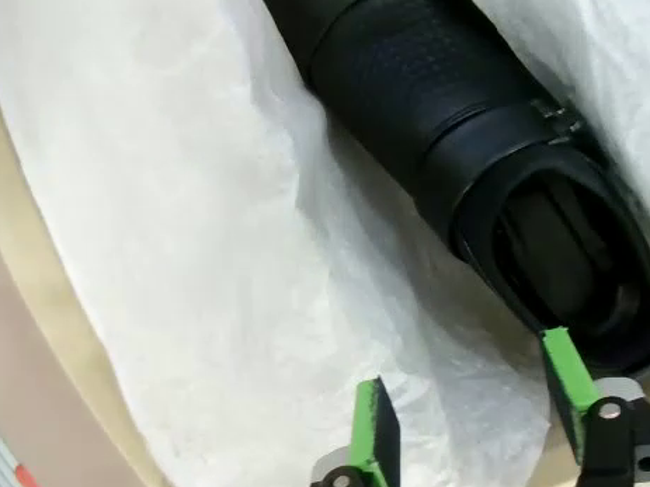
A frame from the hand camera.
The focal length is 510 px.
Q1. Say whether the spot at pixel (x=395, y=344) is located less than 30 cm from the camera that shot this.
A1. yes

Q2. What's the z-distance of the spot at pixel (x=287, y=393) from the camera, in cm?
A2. 19.8 cm

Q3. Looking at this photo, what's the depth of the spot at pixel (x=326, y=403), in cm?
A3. 18.9 cm

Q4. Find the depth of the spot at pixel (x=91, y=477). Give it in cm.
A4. 38.3 cm

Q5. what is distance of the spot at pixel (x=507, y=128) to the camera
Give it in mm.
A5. 158 mm

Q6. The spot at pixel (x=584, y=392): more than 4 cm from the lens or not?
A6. yes

